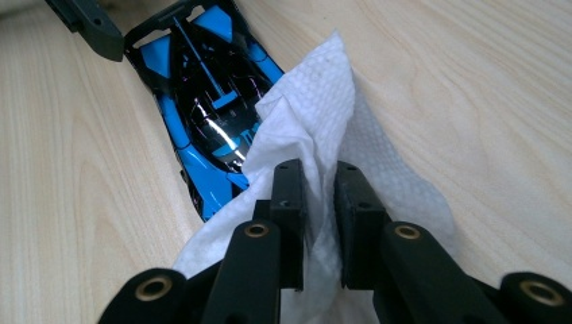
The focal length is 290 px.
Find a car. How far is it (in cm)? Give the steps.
Pixel: (203, 101)
Opposite edges: (165, 123), (281, 70)
Span in pixels = √((281 − 165)² + (123 − 70)²) = 128 px
Real span ≈ 6.6 cm
Distance = focal length × real span ÷ span in pixels = 290 × 6.6 ÷ 128 = 15.0 cm
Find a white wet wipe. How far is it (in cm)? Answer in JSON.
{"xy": [304, 127], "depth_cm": 9.6}
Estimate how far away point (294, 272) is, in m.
0.07
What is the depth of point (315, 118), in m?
0.10
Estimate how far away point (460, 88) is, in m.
0.14
